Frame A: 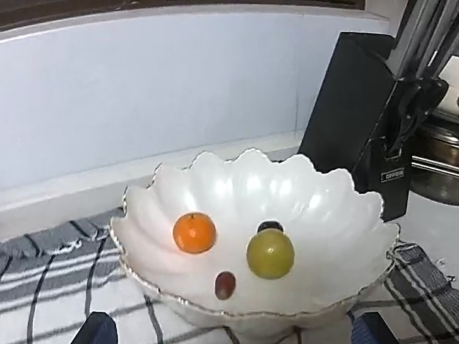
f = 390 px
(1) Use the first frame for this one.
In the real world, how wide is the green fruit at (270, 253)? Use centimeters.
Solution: 4.6
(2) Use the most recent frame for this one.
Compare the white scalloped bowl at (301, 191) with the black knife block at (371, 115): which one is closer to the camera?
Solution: black knife block
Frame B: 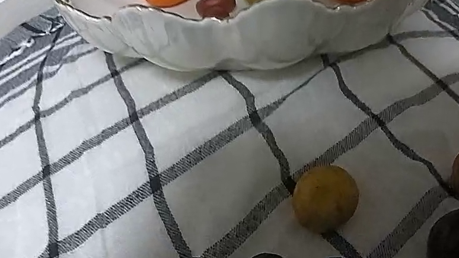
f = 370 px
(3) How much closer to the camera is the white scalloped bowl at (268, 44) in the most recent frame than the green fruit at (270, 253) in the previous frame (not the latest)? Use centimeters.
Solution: 20.7
